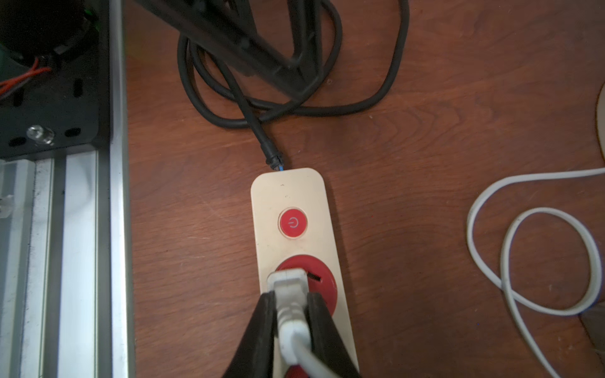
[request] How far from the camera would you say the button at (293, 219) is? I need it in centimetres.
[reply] 12.0
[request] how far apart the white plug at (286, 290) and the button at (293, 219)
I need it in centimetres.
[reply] 3.9
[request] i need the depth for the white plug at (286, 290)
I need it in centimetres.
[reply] 9.0
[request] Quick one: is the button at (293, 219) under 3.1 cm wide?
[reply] yep
